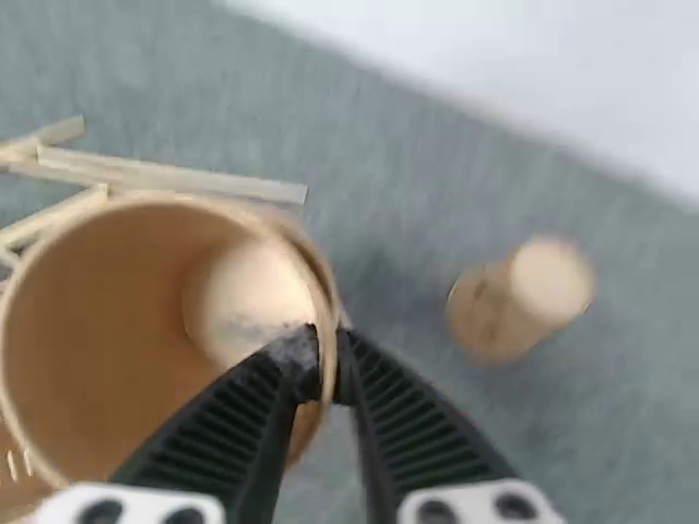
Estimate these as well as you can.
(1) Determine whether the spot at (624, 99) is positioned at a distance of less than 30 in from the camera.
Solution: Yes
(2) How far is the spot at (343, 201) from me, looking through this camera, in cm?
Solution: 38.5 cm
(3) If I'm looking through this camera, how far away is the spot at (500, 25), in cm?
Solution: 38.0 cm
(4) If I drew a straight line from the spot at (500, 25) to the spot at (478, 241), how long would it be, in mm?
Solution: 167 mm
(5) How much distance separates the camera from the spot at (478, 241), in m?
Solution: 0.390 m
